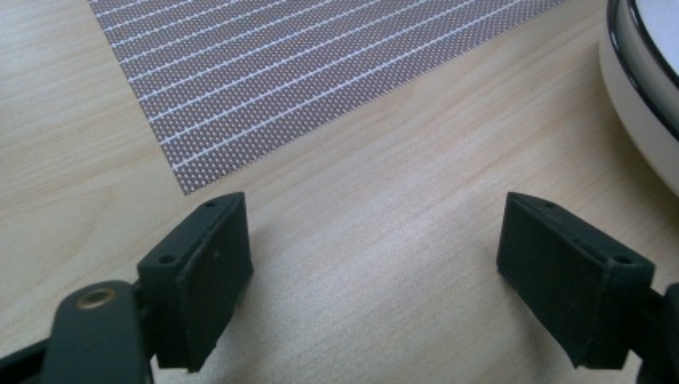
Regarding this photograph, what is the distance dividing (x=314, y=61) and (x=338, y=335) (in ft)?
0.358

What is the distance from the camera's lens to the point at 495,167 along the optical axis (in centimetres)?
12.2

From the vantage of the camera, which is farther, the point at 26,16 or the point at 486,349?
the point at 26,16

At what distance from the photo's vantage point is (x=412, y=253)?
0.107 m

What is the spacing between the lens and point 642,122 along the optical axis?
3.83 inches

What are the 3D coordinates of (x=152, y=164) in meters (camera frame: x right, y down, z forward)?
(-0.067, -0.010, 0.123)

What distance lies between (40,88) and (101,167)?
0.054 metres

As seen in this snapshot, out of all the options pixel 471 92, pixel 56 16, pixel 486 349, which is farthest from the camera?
pixel 56 16

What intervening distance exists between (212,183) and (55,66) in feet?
0.320

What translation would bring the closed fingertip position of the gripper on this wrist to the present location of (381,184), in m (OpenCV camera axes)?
(0.005, -0.010, 0.005)

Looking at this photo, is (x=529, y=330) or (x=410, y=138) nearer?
(x=529, y=330)

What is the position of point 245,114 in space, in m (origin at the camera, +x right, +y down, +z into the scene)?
(-0.036, -0.030, 0.134)

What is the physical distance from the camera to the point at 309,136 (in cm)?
12.9

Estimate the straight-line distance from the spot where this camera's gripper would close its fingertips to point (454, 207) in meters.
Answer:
0.028

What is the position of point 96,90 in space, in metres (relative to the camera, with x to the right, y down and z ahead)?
(-0.099, -0.041, 0.141)

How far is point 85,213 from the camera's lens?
0.114 metres

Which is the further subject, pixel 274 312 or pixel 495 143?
pixel 495 143

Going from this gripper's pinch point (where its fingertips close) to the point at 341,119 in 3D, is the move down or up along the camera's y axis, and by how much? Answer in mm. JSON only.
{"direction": "up", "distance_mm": 35}

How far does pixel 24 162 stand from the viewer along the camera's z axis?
12.4cm

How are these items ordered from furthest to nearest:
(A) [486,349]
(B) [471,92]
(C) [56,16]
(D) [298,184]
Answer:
(C) [56,16], (B) [471,92], (D) [298,184], (A) [486,349]

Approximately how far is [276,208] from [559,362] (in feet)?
0.303

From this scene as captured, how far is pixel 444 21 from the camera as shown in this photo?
16.1 centimetres

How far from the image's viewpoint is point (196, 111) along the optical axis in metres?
0.135

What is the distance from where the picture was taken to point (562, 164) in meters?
0.123

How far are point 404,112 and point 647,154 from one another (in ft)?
0.248

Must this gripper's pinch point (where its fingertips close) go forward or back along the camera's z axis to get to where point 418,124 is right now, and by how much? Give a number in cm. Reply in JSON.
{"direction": "forward", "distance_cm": 1.8}

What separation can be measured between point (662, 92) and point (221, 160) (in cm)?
13.1
